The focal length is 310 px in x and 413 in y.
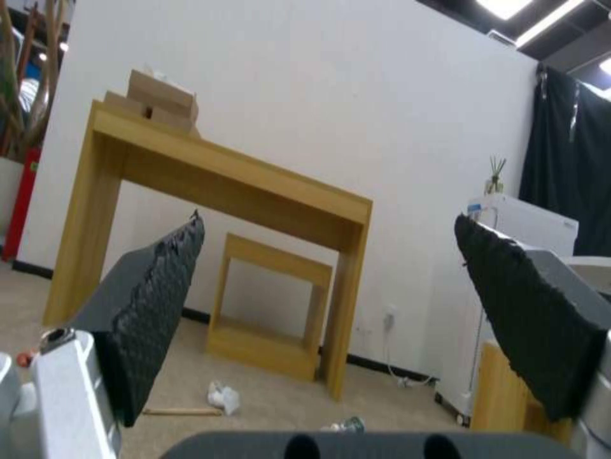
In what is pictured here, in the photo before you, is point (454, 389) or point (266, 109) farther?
point (266, 109)

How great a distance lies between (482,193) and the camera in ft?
7.679

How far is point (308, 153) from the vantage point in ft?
6.911

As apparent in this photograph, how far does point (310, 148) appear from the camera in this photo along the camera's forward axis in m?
2.110

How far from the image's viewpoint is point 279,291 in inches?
80.51

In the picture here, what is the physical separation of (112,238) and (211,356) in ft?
3.057

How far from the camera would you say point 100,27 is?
6.202 feet

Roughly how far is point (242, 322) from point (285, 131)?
978 millimetres

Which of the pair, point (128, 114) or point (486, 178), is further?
point (486, 178)

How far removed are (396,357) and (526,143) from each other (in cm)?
165.8

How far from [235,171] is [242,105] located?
74.6cm

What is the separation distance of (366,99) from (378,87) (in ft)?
0.384

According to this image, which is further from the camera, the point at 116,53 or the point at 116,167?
the point at 116,53

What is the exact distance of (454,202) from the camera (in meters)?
2.294

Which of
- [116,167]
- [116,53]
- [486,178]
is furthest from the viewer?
[486,178]

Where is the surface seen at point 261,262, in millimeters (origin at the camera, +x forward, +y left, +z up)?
(1579, 222, -127)

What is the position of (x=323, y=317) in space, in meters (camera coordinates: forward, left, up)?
(1.647, -0.099, -0.353)

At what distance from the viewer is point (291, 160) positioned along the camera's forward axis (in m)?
2.086

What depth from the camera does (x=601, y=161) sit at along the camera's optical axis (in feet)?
8.316

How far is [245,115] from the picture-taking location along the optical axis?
80.31 inches

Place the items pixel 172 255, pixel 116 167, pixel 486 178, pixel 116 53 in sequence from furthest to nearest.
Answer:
pixel 486 178, pixel 116 53, pixel 116 167, pixel 172 255

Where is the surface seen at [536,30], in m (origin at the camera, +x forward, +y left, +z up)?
(4.319, -3.319, 2.134)

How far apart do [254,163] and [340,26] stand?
1213 mm
